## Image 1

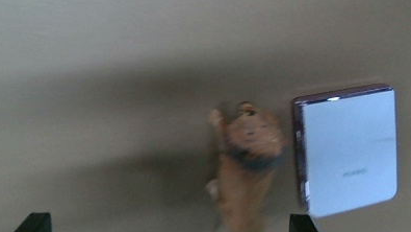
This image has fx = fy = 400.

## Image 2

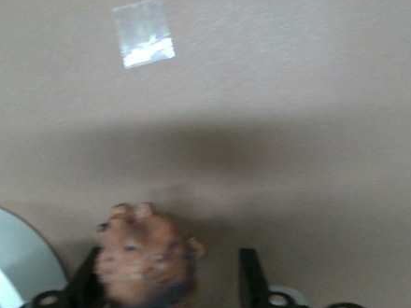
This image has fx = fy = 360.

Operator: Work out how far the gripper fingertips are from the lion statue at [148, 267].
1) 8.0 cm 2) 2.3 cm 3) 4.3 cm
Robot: 3)
